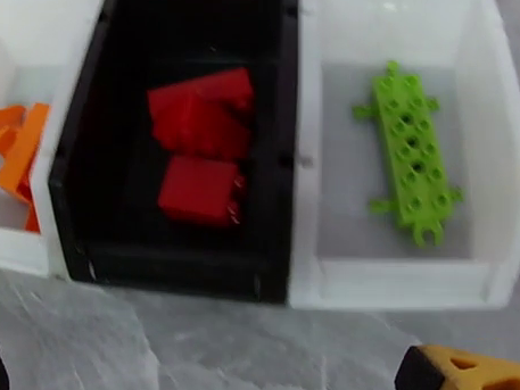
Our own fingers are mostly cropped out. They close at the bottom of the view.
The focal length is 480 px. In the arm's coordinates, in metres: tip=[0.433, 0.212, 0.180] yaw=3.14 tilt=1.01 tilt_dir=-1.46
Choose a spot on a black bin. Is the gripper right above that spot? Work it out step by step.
Black bin: pixel (164, 30)
Where the gripper would land: (261, 384)
Gap right in the image ≈ -0.047 m
Gap up in the image ≈ 0.220 m
Image right, in the arm's axes = (cos(yaw), sin(yaw)) = (cos(3.14), sin(3.14)) = (-1.000, 0.002)
Image up, in the arm's axes = (-sin(yaw), cos(yaw)) = (-0.002, -1.000)
Move = gap right × image right + gap up × image up = -0.047 × (-1.000, 0.002) + 0.220 × (-0.002, -1.000) = (0.047, -0.220) m
Goal = tip + move = (0.433, 0.212) + (0.047, -0.220) = (0.480, -0.008) m
Length of the move = √(0.047² + (-0.220)²) = 0.225 m
Lined up (within 0.02 m)? 0.225 ≥ 0.02, so no
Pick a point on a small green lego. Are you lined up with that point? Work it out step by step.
Small green lego: pixel (423, 200)
Where the gripper would land: (261, 384)
Gap right in the image ≈ 0.098 m
Gap up in the image ≈ 0.089 m
Image right, in the arm's axes = (cos(yaw), sin(yaw)) = (cos(3.14), sin(3.14)) = (-1.000, 0.002)
Image up, in the arm's axes = (-sin(yaw), cos(yaw)) = (-0.002, -1.000)
Move = gap right × image right + gap up × image up = 0.098 × (-1.000, 0.002) + 0.089 × (-0.002, -1.000) = (-0.098, -0.089) m
Goal = tip + move = (0.433, 0.212) + (-0.098, -0.089) = (0.335, 0.123) m
Length of the move = √((-0.098)² + (-0.089)²) = 0.132 m
Lined up (within 0.02 m)? 0.132 ≥ 0.02, so no
